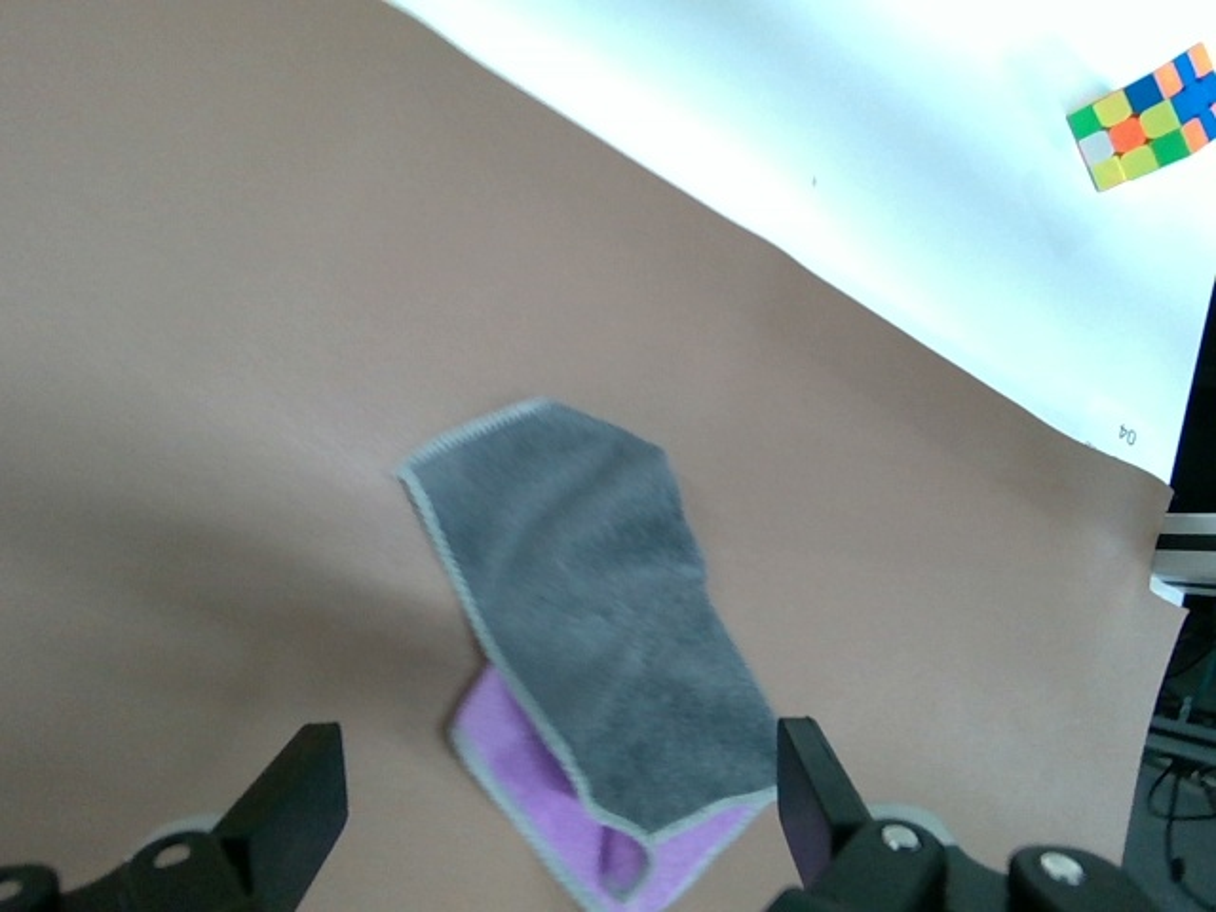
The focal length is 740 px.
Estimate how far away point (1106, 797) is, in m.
0.42
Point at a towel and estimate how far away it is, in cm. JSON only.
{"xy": [614, 726], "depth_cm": 31.0}
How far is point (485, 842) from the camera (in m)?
0.30
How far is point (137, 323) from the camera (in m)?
0.27
